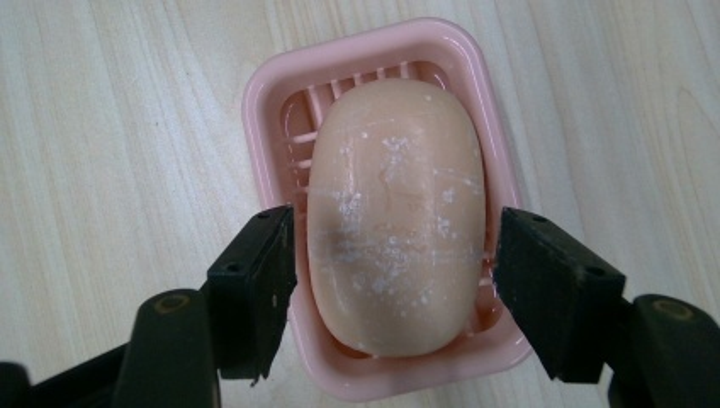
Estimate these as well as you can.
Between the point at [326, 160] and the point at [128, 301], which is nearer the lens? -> point at [326, 160]
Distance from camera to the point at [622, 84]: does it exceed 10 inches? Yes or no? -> no
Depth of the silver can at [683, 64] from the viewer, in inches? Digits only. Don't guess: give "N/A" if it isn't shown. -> N/A
